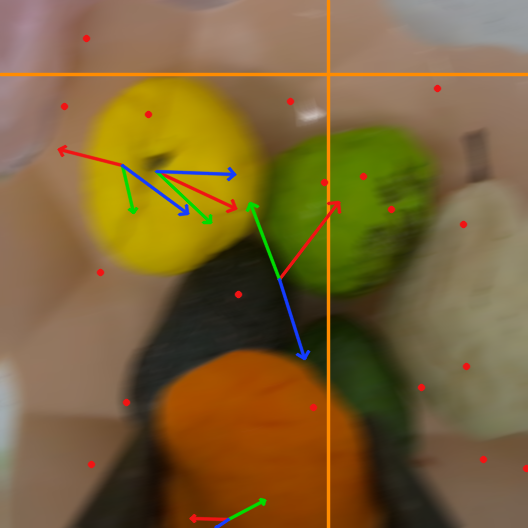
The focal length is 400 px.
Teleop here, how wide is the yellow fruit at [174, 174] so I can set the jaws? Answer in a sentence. I'd say 60 millimeters.
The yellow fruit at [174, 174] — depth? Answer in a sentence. The camera is 129 millimeters from the yellow fruit at [174, 174].
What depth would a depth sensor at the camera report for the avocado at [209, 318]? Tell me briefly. Maybe 154 millimeters.
